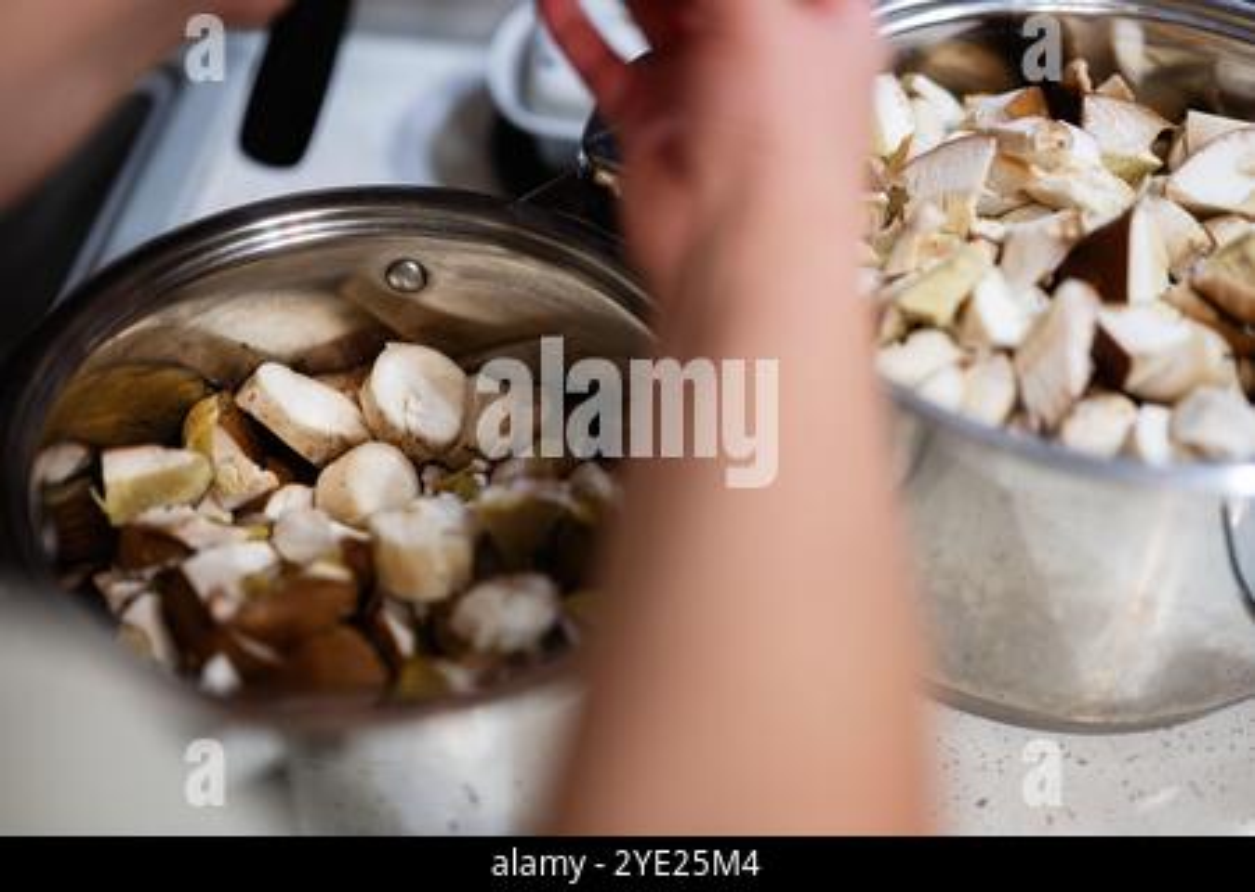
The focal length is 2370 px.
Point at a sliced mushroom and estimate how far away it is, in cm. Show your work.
Location: (1058, 355)
Edge pixels: (1038, 425), (1080, 282)
Size in pixels = sqrt((1080 - 1038)**2 + (425 - 282)**2) = 149 px
True size ~ 4.6 cm
Depth = focal length * true size / size in pixels = 2370 * 4.6 / 149 = 73.2 cm
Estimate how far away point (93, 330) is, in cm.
75.6
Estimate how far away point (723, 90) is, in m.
0.670
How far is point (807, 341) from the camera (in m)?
0.647
